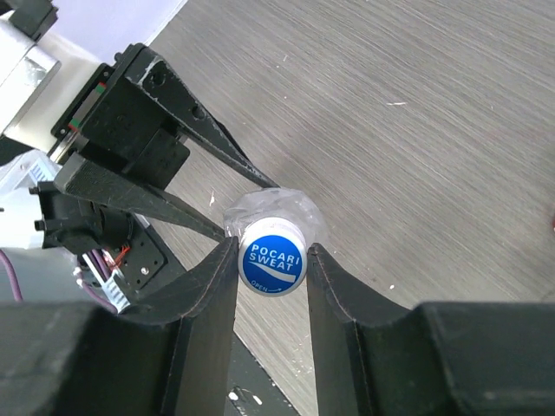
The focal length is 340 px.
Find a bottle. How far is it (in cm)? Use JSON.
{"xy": [276, 223], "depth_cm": 14.2}
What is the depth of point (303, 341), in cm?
42.7
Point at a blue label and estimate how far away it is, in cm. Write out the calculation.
Position in the image: (272, 260)
Opposite edges: (243, 264), (302, 264)
Apparent size = 302 - 243 = 59 px
Physical size ≈ 2.4 cm
Distance from the camera = focal length · physical size / apparent size = 340 · 2.4 / 59 = 13.8 cm
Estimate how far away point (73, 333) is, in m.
0.04
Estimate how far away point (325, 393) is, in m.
0.09
